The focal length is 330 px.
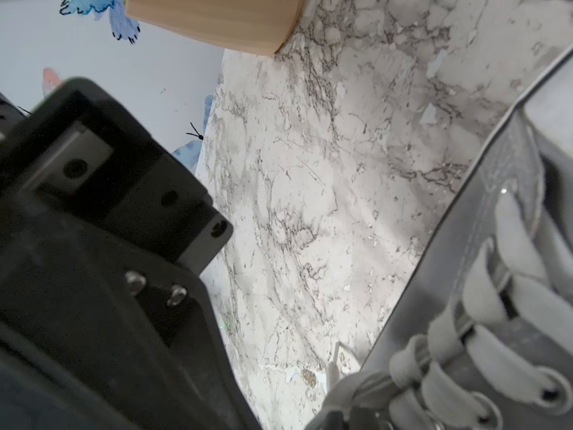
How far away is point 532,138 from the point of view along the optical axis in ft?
0.251

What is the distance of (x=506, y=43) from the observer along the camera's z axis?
12.7cm

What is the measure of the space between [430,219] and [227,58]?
1.457ft

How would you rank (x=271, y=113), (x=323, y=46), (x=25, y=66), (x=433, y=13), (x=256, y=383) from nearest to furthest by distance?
(x=433, y=13) < (x=323, y=46) < (x=256, y=383) < (x=271, y=113) < (x=25, y=66)

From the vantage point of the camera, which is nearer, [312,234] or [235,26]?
[312,234]

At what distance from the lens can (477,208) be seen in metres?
0.094

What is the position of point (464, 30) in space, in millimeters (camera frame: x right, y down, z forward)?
(82, -78, 147)

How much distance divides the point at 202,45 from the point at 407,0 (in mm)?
471

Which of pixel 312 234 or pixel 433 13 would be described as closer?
pixel 433 13

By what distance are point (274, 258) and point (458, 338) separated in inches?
8.76

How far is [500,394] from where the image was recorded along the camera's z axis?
6.6cm

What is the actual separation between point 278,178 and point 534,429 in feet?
0.861

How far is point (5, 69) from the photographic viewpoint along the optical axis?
0.552m

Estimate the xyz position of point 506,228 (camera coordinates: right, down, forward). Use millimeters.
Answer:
(54, 3, 74)

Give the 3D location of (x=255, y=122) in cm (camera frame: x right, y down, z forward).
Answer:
(-2.8, -9.1, 37.7)

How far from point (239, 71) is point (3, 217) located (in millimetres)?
408

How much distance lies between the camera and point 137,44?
0.574 meters

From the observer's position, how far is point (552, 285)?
6.2 centimetres

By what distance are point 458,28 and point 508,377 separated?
0.146m

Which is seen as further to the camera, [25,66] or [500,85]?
[25,66]

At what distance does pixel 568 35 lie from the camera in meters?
0.106

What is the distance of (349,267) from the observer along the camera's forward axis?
0.648 ft

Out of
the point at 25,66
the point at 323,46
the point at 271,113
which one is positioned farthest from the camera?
the point at 25,66
